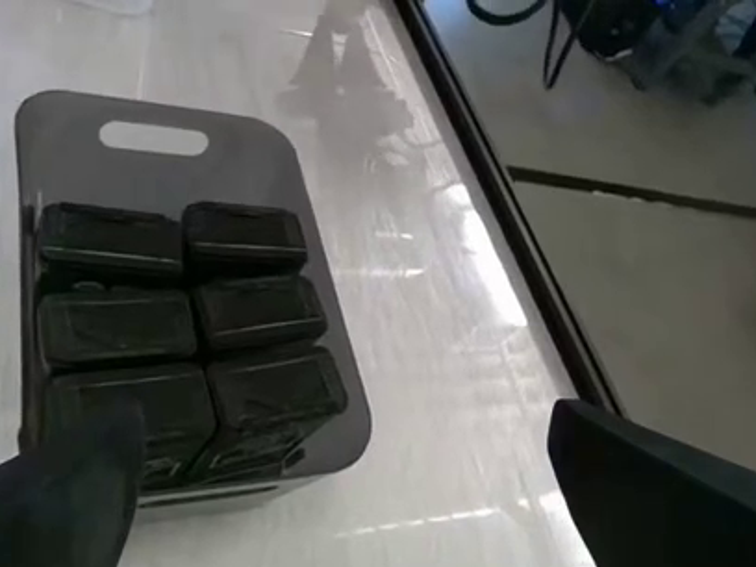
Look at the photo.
would 7.4 inches of forward travel leave the gripper short of the dark tray seen at 334,367
=> No.
